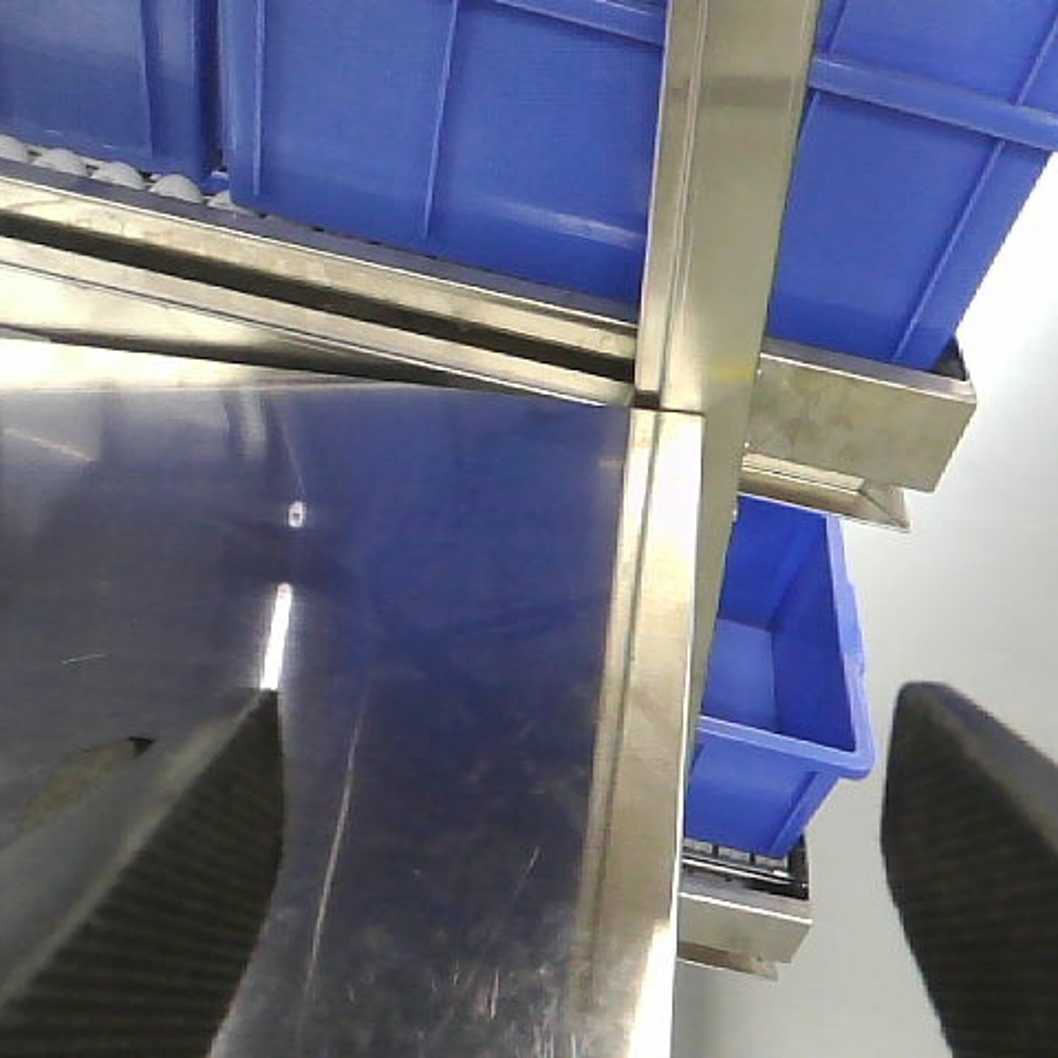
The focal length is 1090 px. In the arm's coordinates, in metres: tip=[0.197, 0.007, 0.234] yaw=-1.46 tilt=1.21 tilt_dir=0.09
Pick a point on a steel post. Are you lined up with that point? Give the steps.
Steel post: pixel (730, 199)
Spot straight below the gripper: below the picture
Offset right in the picture ~ 0.081 m
Offset up in the picture ~ 0.410 m
Picture right, in the arm's axes = (cos(yaw), sin(yaw)) = (cos(-1.46), sin(-1.46)) = (0.111, -0.994)
Picture up, in the arm's axes = (-sin(yaw), cos(yaw)) = (0.994, 0.111)
Move = offset right * picture right + offset up * picture up = 0.081 * (0.111, -0.994) + 0.410 * (0.994, 0.111) = (0.417, -0.035) m
Target = tip + move = (0.197, 0.007) + (0.417, -0.035) = (0.614, -0.028) m
Length of the move = sqrt(0.417**2 + (-0.035)**2) = 0.418 m
Lined up (within 0.02 m)? 0.418 >= 0.02, so no
